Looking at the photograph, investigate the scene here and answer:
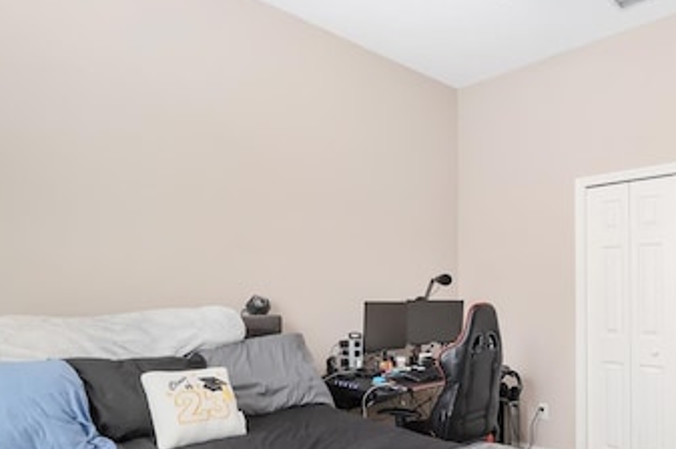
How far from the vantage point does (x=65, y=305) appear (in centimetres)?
250

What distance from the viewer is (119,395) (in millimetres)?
1962

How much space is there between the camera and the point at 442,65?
4.06 m

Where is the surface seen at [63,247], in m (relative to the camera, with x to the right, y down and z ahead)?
(-1.22, 0.13, 2.53)

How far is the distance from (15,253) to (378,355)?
6.93 feet

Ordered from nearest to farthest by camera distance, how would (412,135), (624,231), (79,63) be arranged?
(79,63)
(624,231)
(412,135)

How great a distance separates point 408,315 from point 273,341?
3.80 feet

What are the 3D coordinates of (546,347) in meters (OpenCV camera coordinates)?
(1.53, 0.90, 3.54)

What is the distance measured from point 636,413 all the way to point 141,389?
2.89m

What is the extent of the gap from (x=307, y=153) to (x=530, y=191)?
167 centimetres

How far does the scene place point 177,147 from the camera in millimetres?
2926

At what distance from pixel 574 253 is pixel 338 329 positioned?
5.63 ft

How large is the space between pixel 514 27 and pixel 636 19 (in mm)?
748

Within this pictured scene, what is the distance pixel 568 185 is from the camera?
3.55 m

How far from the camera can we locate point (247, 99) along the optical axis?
128 inches

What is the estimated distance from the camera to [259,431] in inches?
78.8

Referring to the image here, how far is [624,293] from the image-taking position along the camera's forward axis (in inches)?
124

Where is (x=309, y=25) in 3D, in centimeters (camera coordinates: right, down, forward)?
(-14, -126, 360)

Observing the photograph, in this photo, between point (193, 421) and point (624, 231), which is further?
point (624, 231)

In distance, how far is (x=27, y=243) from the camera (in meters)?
2.45

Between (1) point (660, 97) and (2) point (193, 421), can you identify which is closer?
(2) point (193, 421)

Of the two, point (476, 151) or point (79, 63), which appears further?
point (476, 151)

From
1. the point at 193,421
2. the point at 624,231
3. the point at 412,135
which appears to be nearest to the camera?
the point at 193,421
